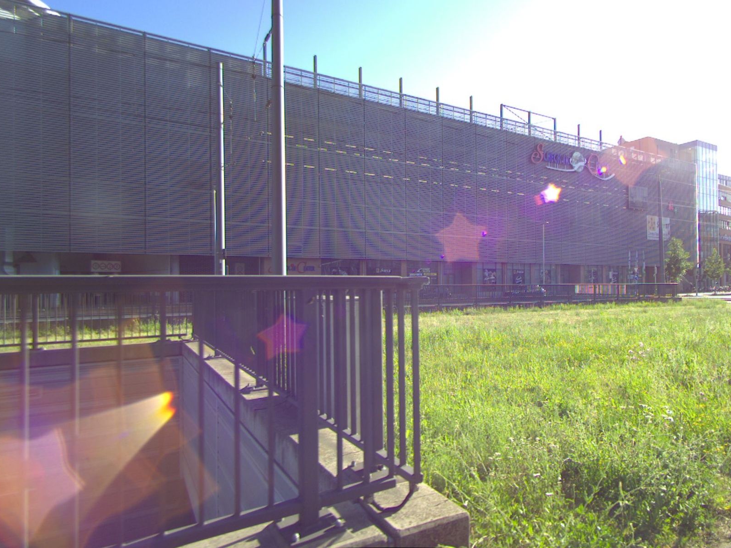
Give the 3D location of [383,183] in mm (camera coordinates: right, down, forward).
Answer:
(2067, -9940, 51333)

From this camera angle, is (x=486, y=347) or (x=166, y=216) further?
(x=166, y=216)

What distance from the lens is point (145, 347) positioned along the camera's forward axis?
8672mm

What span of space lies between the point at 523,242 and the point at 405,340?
56604 mm

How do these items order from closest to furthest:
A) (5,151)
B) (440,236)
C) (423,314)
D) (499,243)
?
(423,314)
(5,151)
(440,236)
(499,243)

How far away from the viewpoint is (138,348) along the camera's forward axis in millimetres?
8544

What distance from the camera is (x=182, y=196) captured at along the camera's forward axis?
1707 inches

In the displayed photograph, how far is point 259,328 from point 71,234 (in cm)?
4114

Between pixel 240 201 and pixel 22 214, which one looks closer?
pixel 22 214

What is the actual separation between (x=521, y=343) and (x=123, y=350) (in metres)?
7.69

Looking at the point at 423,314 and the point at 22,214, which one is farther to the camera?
the point at 22,214

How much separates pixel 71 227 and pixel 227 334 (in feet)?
131

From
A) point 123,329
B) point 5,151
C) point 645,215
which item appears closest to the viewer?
point 123,329

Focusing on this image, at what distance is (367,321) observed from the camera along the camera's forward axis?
7.57ft

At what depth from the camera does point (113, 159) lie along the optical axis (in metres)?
39.8

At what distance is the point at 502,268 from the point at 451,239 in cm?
940

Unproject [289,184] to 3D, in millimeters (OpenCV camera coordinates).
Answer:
(-7759, -8854, 47085)

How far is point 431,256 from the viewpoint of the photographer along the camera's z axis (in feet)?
178

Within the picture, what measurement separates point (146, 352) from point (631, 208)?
81449 millimetres

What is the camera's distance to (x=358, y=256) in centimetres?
5054

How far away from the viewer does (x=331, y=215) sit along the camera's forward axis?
4883cm

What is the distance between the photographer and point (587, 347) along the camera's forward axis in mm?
7529

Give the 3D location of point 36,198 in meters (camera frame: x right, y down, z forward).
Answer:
(-25.84, -5.68, 37.40)
